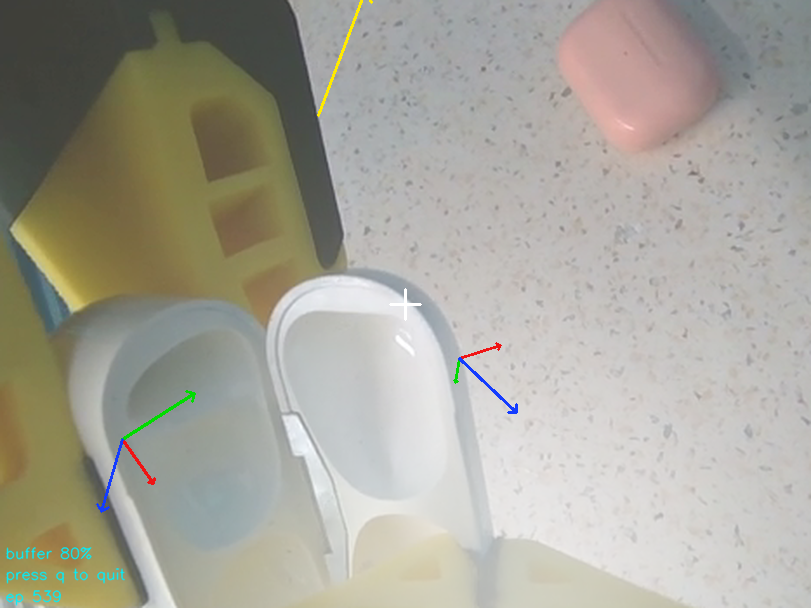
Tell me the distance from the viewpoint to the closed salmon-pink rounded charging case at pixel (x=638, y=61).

9.2 in

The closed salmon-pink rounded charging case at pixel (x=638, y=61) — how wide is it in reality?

1.7 in

